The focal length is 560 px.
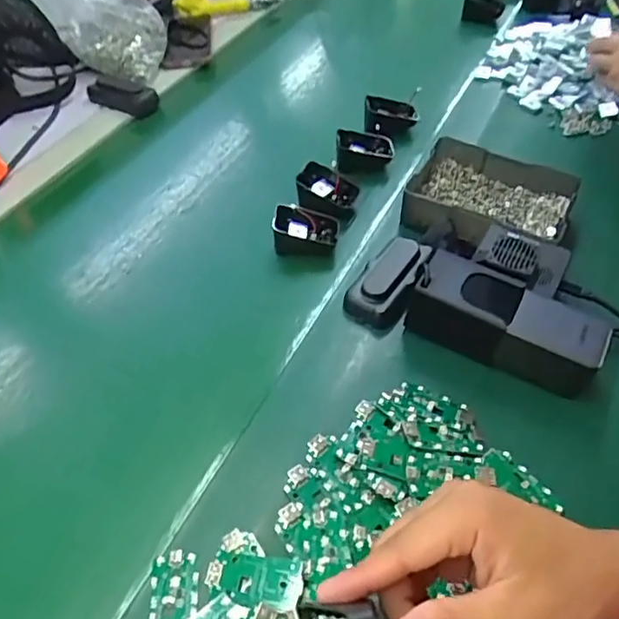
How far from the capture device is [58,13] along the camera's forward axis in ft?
2.697

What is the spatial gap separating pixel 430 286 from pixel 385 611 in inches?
10.62

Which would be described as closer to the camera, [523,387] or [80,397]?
[523,387]

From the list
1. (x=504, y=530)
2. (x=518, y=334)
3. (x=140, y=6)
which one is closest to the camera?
(x=504, y=530)

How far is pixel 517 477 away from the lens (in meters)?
0.423

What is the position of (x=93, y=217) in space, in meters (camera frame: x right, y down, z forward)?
(-0.311, -0.133, 0.805)

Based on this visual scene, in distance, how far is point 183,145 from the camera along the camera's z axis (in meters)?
0.834

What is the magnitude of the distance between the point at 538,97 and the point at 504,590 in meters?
0.709

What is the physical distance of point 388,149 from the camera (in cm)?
68.6

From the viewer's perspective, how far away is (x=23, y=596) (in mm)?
616

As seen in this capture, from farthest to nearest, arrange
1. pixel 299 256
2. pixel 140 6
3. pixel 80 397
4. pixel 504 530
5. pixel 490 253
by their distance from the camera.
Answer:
pixel 140 6, pixel 80 397, pixel 299 256, pixel 490 253, pixel 504 530

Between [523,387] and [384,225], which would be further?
[384,225]

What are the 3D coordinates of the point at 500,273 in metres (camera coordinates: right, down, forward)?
(0.166, -0.032, 0.487)

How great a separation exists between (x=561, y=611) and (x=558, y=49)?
82.2 cm

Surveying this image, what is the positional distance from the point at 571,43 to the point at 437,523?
2.770ft

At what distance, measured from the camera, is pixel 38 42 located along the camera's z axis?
0.819 metres

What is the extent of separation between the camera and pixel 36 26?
2.623 ft

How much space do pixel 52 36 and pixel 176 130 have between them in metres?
0.227

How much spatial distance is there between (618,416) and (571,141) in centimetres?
42.0

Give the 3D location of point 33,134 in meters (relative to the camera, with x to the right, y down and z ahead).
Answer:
(-0.393, -0.249, 0.794)

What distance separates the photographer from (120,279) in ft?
1.963

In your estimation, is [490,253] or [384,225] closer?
[490,253]

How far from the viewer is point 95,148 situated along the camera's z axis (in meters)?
0.787
